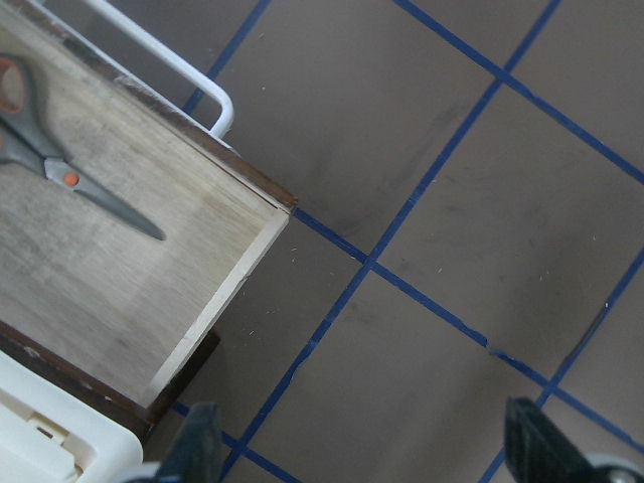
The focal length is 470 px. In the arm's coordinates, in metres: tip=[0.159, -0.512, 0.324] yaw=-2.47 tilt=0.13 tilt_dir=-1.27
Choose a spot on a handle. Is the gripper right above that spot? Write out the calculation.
Handle: pixel (18, 108)
Where the gripper would land: (324, 303)
Gap right in the picture ≈ -0.233 m
Gap up in the picture ≈ 0.167 m
Picture right, in the arm's axes = (cos(yaw), sin(yaw)) = (cos(-2.47), sin(-2.47)) = (-0.783, -0.622)
Picture up, in the arm's axes = (-sin(yaw), cos(yaw)) = (0.622, -0.783)
Move = gap right × picture right + gap up × picture up = -0.233 × (-0.783, -0.622) + 0.167 × (0.622, -0.783) = (0.286, 0.014) m
Target = tip + move = (0.159, -0.512) + (0.286, 0.014) = (0.445, -0.498) m
Distance to move = √(0.286² + 0.014²) = 0.286 m
Lined up (within 0.02 m)? 0.286 ≥ 0.02, so no
